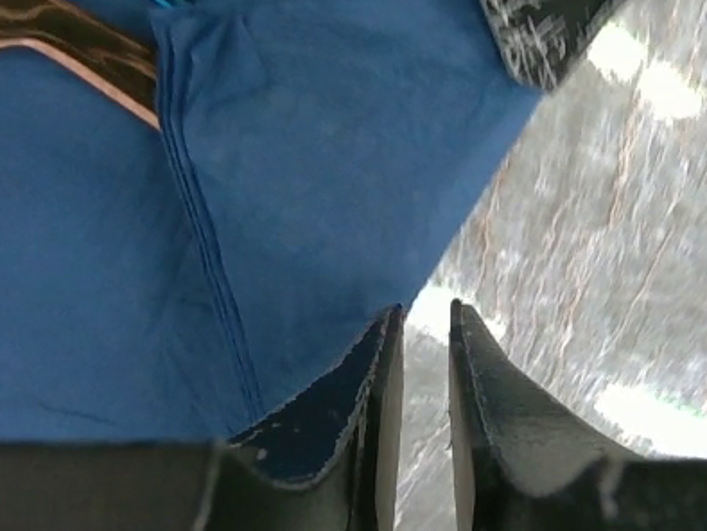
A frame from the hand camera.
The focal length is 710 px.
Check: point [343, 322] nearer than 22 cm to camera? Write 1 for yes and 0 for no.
1

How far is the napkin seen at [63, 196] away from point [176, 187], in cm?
2.5

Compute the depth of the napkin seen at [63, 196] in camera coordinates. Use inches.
6.6

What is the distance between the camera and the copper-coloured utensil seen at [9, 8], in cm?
15.0

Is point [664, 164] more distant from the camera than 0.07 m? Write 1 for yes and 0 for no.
1

